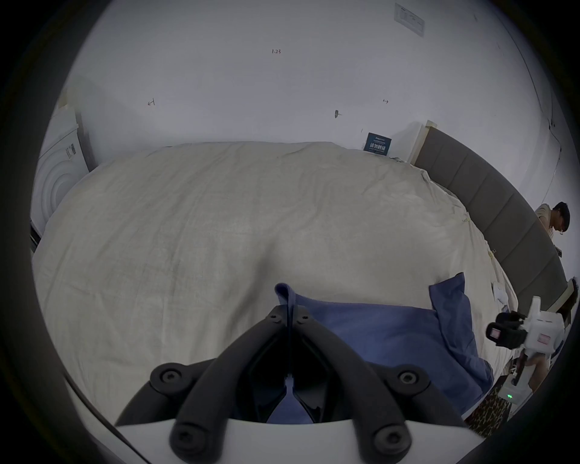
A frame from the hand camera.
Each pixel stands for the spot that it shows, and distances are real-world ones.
Euclidean distance point (x=195, y=330) to point (x=372, y=256) - 34.9 cm
point (x=368, y=175) rearward offset from point (x=424, y=259) - 25.5 cm
point (x=251, y=153) distance to camera - 61.5 cm
